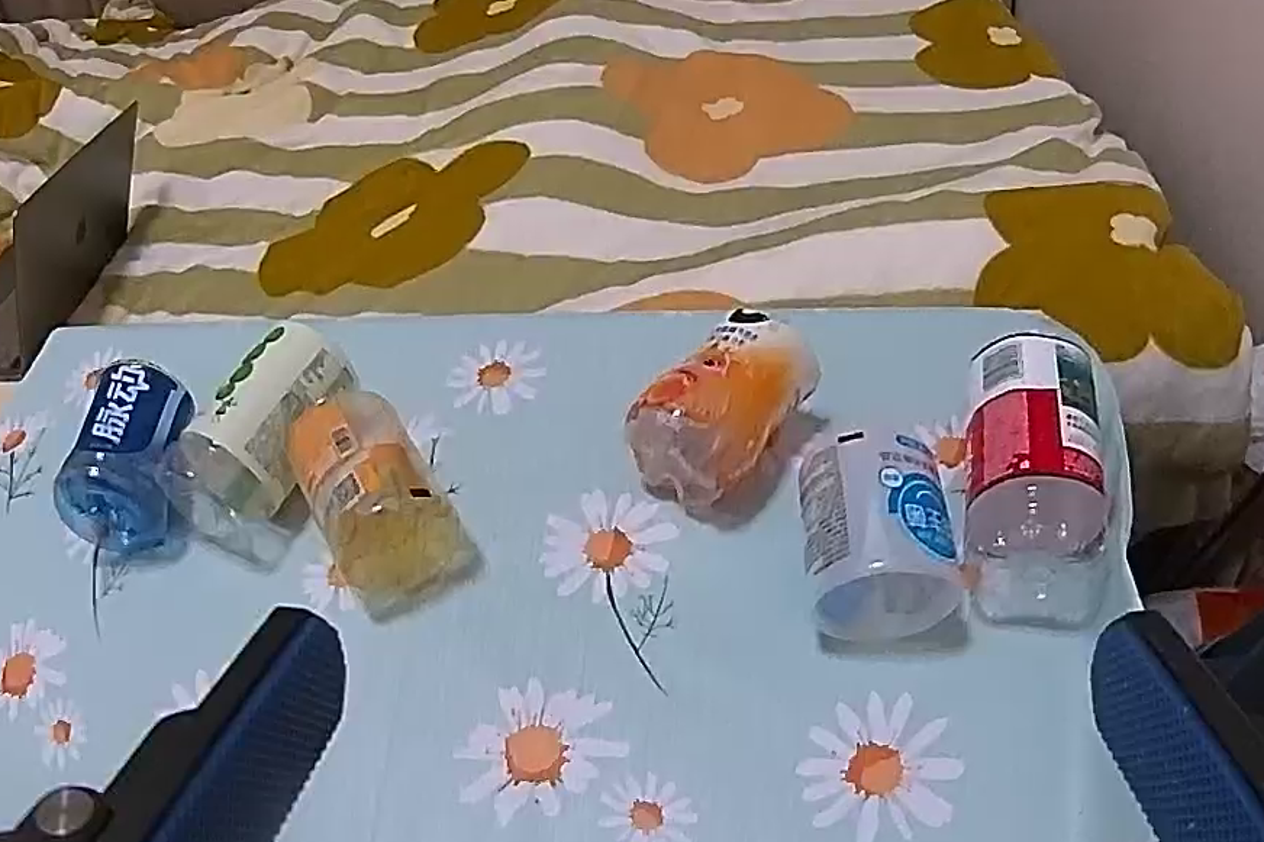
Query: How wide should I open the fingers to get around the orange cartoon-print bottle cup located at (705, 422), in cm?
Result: 5.4 centimeters
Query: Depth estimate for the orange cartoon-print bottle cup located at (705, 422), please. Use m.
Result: 0.383 meters
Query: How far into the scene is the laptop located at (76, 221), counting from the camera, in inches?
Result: 31.4 inches
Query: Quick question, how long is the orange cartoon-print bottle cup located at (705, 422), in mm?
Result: 100 millimeters
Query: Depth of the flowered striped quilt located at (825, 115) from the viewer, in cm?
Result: 100.9 centimeters
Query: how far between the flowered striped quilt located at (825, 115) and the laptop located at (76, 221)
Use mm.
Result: 873 millimeters
